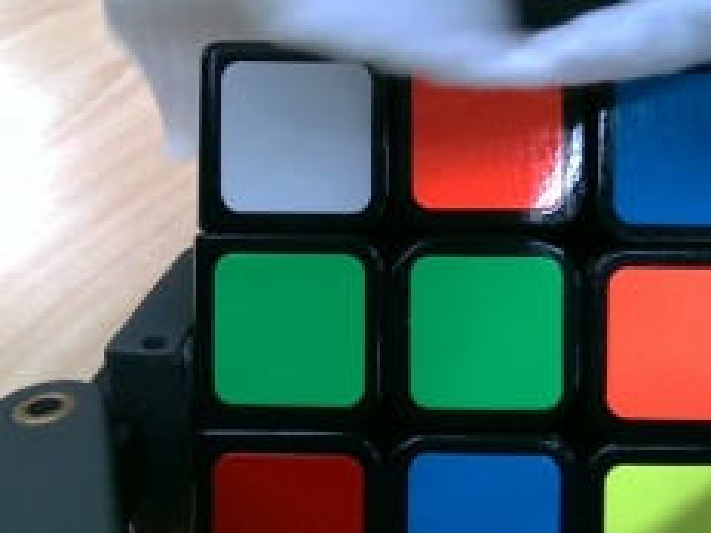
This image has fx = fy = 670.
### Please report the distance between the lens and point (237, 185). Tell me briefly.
Maybe 7.2 cm.

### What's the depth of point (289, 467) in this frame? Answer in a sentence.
I'd estimate 7.2 cm.

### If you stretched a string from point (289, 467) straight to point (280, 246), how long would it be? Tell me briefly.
Around 2.4 cm.

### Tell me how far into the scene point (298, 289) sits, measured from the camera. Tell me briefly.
Roughly 7.1 cm from the viewpoint.

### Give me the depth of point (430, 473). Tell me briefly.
Estimated at 7.0 cm.

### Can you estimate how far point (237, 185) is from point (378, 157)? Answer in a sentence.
My estimate is 1.5 cm.

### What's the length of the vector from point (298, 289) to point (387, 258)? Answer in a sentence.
They're about 1.0 cm apart.

